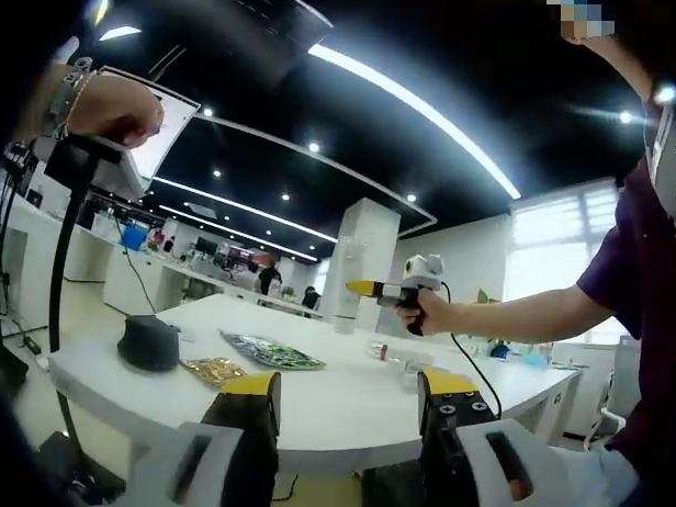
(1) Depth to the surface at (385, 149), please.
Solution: 2.50 m.
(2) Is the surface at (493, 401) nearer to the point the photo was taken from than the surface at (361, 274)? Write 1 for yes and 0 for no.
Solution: 1
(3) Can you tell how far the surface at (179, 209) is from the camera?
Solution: 4.85 m.
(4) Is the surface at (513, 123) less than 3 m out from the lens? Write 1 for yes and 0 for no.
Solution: 1
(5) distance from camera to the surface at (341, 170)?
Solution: 2.87 m.
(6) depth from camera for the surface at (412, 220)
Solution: 3.79 m.
